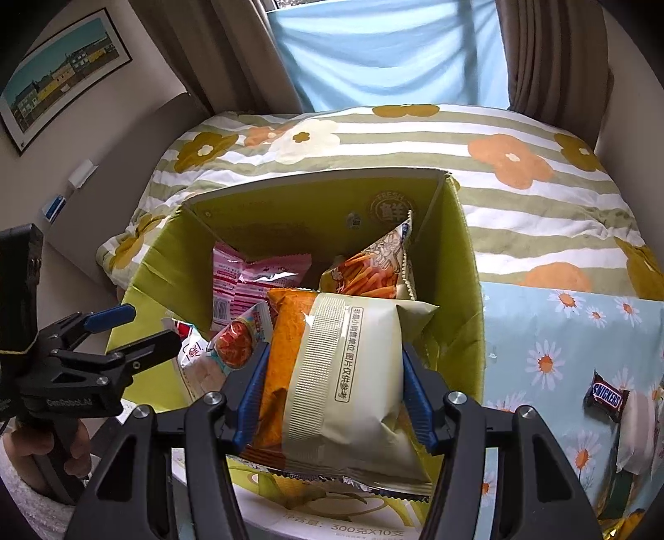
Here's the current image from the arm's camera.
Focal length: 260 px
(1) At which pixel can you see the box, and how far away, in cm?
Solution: (465, 291), 13.1 centimetres
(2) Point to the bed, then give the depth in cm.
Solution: (519, 200), 48.8 centimetres
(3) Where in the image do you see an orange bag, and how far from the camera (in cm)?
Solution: (284, 352), 10.3 centimetres
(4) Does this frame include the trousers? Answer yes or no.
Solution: no
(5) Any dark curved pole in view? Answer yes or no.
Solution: no
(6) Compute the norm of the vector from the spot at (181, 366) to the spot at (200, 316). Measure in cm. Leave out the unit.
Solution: 12.3
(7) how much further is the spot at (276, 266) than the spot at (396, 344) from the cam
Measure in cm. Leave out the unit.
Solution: 13.6
